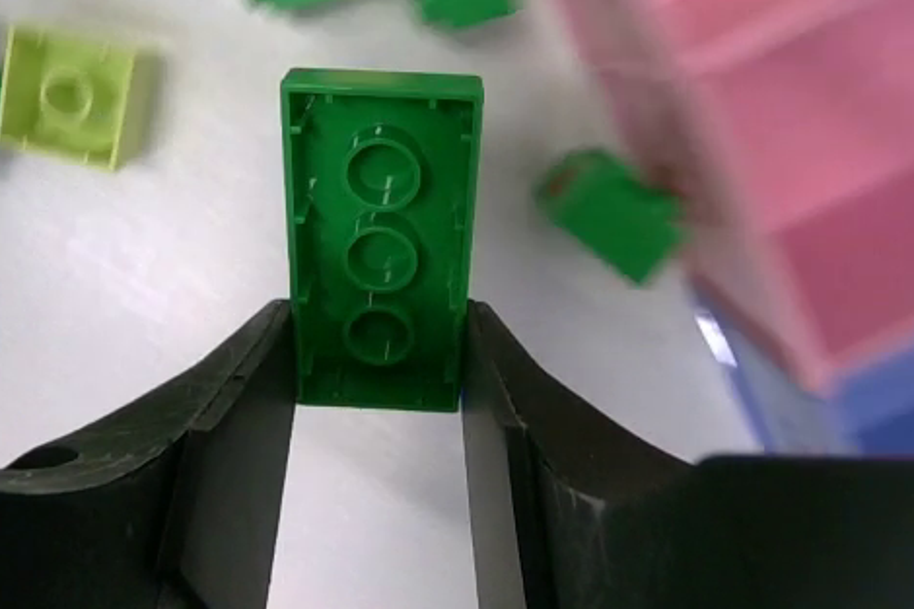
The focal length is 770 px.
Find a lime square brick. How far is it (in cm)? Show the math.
Pixel: (76, 92)
Edges: (61, 155), (88, 39)
Size in pixels = √((88 − 61)² + (155 − 39)²) = 119 px
True size ≈ 3.0 cm
Depth = focal length × true size ÷ size in pixels = 770 × 3.0 ÷ 119 = 19.4 cm
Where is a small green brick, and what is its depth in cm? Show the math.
Pixel: (592, 193)
Edges: (557, 166), (671, 254)
Size in pixels = √((671 − 557)² + (254 − 166)²) = 144 px
True size ≈ 3.8 cm
Depth = focal length × true size ÷ size in pixels = 770 × 3.8 ÷ 144 = 20.3 cm
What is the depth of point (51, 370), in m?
0.229
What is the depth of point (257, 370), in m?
0.107
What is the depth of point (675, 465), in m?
0.072
